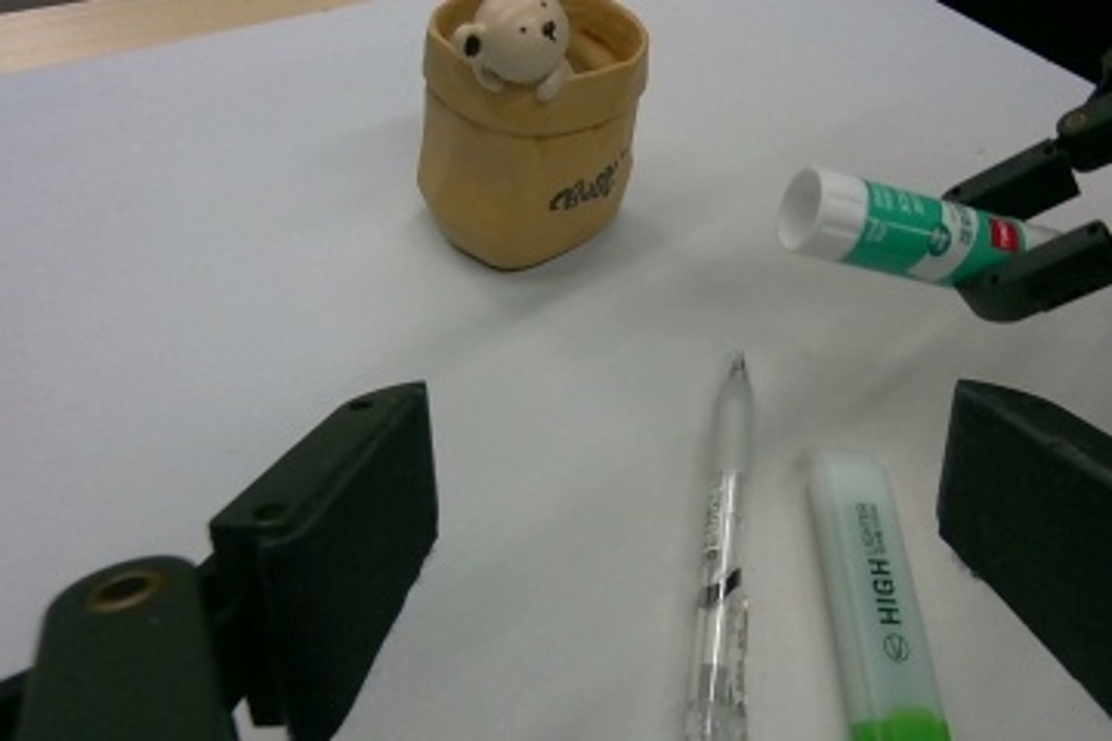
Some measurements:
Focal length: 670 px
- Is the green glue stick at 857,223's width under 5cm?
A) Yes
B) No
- A
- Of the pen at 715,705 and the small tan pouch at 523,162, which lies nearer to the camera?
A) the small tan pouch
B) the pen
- B
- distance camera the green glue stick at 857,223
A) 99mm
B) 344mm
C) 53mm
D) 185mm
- D
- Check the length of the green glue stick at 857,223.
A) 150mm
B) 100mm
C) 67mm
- C
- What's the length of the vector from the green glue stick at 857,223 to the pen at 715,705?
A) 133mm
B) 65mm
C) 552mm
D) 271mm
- A
